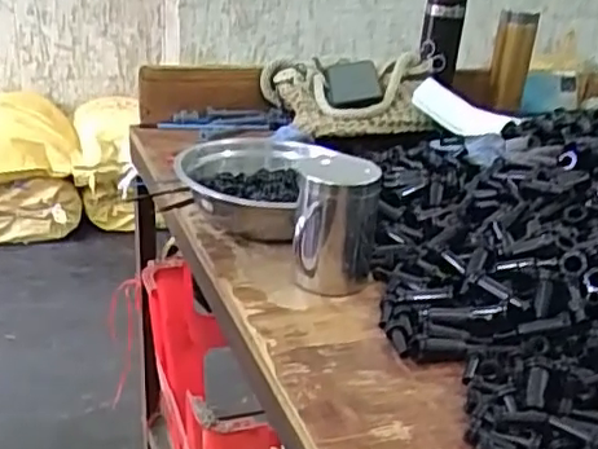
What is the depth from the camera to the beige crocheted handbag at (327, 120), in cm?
112.5
